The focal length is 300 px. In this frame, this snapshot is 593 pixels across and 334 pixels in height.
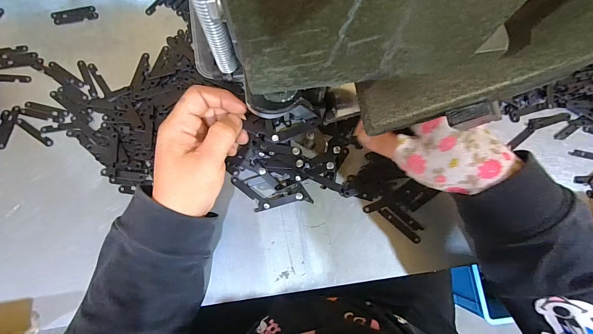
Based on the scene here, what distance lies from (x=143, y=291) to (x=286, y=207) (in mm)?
153

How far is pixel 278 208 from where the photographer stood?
13.00 inches

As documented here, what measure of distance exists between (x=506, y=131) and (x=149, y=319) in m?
0.42

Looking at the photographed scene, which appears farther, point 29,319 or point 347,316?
point 347,316

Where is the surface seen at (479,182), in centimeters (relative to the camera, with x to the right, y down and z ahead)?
(13.2, 1.1, 21.8)

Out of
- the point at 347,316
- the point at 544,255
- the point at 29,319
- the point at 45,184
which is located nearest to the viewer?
the point at 544,255

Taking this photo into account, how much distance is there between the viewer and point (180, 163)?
23.6cm

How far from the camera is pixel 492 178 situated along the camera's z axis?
21.5 cm

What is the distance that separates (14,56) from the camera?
1.184 feet

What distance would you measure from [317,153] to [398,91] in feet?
0.54

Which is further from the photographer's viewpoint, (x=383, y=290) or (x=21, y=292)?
(x=383, y=290)

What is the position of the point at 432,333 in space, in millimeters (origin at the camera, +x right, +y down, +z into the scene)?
(205, 251, 455)

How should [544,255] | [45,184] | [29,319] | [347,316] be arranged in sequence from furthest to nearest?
[347,316] → [45,184] → [29,319] → [544,255]

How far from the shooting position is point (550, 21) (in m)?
0.12

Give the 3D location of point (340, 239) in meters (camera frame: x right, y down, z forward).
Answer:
(0.047, 0.078, 0.326)

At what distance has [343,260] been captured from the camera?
32.1 cm

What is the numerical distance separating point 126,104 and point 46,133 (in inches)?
3.70

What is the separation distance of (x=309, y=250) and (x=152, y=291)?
15.2 centimetres

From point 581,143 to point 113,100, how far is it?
0.55 m

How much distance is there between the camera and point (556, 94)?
36.2 cm

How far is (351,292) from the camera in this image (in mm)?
456

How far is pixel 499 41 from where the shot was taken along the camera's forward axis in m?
0.11

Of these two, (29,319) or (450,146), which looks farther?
(29,319)
